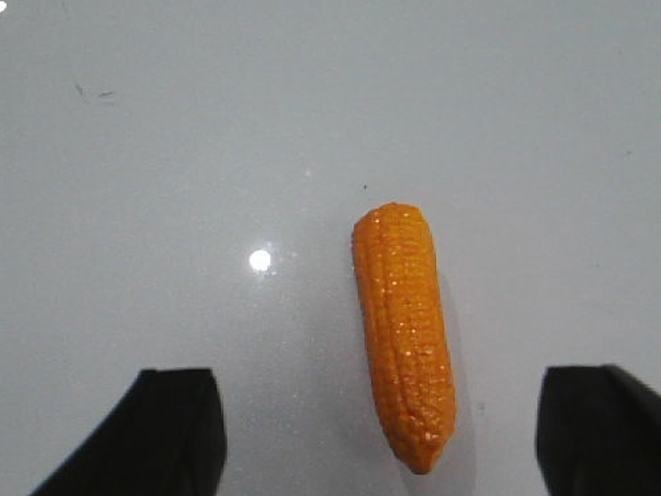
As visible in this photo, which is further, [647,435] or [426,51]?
[426,51]

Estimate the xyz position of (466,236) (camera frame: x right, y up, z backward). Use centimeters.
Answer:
(7.9, 0.7, -37.5)

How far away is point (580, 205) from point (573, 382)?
297mm

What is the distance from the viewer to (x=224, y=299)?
1.219 feet

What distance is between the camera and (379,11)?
18.94 inches

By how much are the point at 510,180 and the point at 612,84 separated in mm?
104

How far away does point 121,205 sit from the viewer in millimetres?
414

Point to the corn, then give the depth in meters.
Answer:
[404, 338], 0.300 meters

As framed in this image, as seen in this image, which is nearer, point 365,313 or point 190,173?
point 365,313

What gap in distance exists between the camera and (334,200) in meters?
0.40

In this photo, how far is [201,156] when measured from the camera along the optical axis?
427 millimetres

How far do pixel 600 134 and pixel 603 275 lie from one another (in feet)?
0.33

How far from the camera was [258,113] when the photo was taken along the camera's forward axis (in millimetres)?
442

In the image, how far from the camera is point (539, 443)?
0.11 meters

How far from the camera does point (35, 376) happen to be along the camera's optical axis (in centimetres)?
35.8

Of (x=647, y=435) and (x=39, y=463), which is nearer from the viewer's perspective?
(x=647, y=435)

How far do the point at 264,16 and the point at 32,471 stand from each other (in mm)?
338

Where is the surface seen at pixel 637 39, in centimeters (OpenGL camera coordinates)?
(21.0, 14.2, -43.9)
